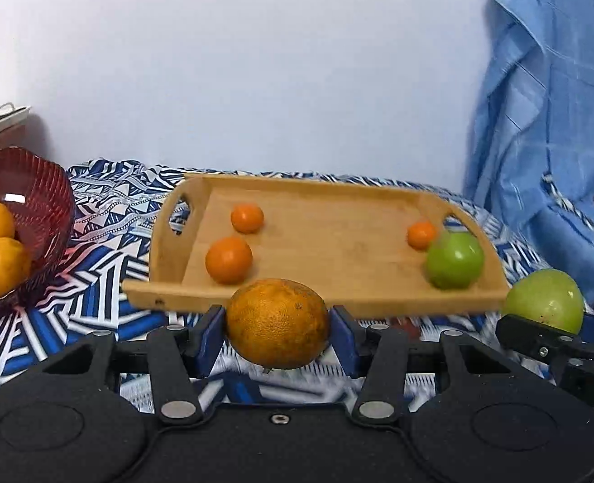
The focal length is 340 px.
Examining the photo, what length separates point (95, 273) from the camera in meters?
0.291

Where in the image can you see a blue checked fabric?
[561, 125]

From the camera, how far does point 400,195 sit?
491 mm

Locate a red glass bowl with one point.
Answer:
[32,189]

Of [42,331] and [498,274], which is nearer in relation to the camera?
[42,331]

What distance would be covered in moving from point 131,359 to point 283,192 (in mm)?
394

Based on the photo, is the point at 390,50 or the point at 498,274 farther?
the point at 390,50

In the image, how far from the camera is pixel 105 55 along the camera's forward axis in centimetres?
46.6

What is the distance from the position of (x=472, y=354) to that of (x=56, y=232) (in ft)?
1.189

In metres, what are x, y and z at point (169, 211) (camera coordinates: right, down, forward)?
(-0.130, -0.030, 0.327)

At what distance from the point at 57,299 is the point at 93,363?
24.3cm

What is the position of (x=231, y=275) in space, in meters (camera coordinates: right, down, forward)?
(-0.053, 0.027, 0.270)

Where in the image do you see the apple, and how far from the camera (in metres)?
(543, 300), 0.150 metres

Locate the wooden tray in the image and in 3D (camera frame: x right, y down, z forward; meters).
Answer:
[326, 256], at (0.030, 0.015, 0.342)

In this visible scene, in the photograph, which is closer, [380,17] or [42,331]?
[42,331]

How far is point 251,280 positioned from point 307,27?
0.469 m

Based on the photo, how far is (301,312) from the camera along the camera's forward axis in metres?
0.135

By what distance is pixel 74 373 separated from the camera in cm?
7.3

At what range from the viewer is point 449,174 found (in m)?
0.728

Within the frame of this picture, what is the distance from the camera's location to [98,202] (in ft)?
1.354

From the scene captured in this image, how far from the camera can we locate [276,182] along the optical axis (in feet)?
1.521
